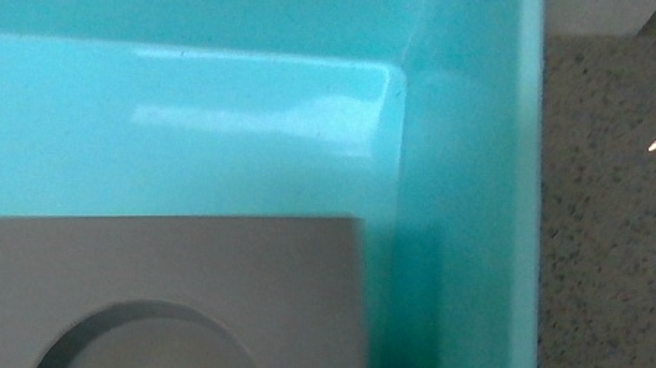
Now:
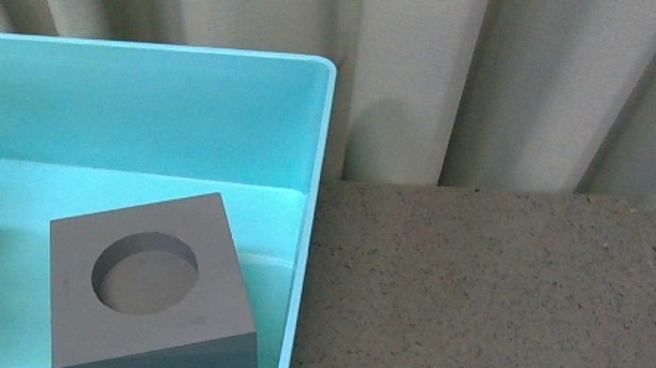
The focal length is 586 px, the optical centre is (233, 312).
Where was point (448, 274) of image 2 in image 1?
out of view
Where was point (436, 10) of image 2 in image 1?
out of view
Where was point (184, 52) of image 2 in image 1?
out of view
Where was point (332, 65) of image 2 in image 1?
out of view
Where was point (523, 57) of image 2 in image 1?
out of view
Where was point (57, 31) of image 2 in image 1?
out of view
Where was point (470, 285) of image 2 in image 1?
out of view
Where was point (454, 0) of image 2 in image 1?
out of view
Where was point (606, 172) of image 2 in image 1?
out of view
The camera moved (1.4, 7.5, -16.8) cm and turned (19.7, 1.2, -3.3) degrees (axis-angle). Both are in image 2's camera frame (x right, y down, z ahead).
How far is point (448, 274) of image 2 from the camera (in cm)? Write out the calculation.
In image 1: out of view, so can't triangulate
Depth ~ 37.0 cm
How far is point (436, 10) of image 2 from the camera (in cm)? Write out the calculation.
In image 1: out of view, so can't triangulate
Depth ~ 32.0 cm
